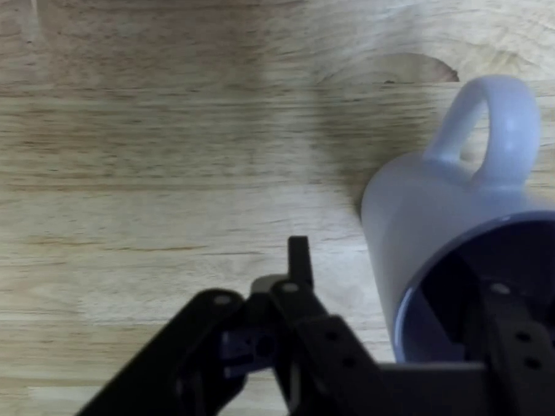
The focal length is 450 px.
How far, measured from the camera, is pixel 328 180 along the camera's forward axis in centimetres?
26.6

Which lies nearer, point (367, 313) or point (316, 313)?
point (316, 313)

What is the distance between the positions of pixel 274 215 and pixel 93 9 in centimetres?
14.8

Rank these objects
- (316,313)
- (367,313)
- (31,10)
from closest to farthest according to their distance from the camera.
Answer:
(316,313)
(31,10)
(367,313)

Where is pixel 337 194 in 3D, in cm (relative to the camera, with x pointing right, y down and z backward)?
(3.6, -0.8, -26.9)

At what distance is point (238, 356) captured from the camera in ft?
0.383

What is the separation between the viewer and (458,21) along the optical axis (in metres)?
0.235

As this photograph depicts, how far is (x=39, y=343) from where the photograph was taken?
311 millimetres

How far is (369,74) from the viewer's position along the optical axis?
24.5 cm

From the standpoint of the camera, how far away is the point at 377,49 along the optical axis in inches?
9.48

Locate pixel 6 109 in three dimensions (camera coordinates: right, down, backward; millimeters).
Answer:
(-152, -55, -258)

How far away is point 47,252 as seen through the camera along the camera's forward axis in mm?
287

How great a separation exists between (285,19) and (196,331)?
185 millimetres

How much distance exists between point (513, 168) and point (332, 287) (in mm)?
154

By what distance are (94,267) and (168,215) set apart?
0.062m

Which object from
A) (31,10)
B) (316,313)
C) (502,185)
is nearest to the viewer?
(316,313)

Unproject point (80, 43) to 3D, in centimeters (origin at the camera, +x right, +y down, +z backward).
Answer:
(-10.5, -8.8, -24.5)

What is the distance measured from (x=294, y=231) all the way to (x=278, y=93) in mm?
83

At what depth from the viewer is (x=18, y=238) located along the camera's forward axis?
285mm

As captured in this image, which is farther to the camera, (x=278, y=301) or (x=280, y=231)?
(x=280, y=231)

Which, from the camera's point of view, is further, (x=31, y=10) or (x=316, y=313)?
(x=31, y=10)

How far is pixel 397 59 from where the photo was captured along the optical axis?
0.795 feet

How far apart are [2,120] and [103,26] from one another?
0.266 ft
